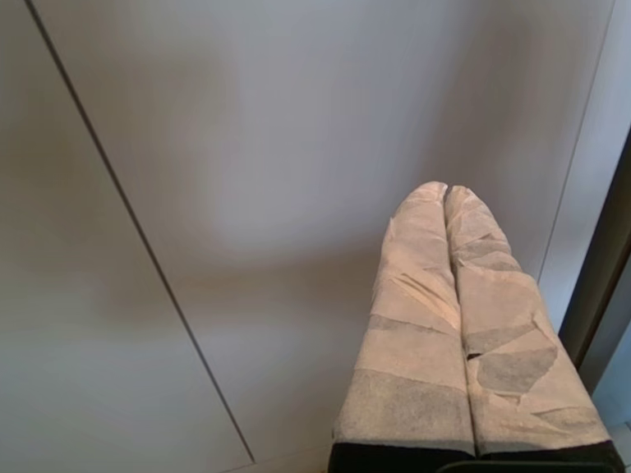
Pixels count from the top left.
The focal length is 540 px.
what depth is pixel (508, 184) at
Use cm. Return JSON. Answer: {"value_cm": 57.8}
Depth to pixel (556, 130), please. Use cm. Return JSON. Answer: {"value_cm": 53.5}
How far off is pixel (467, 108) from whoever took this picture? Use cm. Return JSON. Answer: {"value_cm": 49.4}
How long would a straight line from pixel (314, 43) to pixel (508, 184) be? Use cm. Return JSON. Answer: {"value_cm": 27.9}
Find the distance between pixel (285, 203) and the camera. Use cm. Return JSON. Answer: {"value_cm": 53.3}
